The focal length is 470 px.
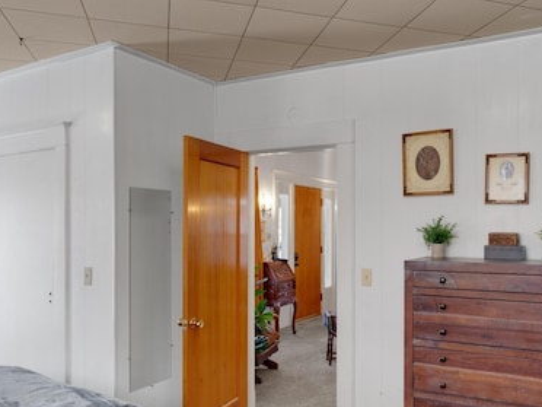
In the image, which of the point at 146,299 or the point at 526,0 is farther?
the point at 146,299

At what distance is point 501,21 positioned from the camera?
250cm

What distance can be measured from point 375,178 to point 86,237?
1.92m

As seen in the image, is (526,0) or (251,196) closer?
(526,0)

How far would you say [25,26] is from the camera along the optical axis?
289cm

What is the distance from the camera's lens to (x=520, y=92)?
2.65m

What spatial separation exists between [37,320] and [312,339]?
3.84 metres

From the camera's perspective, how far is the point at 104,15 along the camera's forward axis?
269cm

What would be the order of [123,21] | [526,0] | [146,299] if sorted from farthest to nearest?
[146,299], [123,21], [526,0]

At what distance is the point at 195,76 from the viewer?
12.1 feet

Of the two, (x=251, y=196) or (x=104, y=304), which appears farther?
(x=251, y=196)

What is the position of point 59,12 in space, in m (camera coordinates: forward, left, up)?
(2.68, 1.10, 0.99)

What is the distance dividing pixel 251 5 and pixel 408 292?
170cm

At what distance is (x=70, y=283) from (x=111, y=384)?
72 cm

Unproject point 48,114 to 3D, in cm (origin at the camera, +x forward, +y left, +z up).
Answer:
(348, 151, 60)

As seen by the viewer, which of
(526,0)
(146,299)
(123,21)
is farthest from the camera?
(146,299)

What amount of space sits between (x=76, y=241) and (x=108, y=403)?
1478mm

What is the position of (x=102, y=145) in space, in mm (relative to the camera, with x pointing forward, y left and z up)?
(3140, 1047, 359)

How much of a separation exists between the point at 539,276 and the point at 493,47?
1.42m

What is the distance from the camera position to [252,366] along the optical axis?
3.74m

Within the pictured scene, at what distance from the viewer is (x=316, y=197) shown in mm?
8095

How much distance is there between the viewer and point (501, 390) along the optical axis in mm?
2166

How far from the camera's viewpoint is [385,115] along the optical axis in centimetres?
309
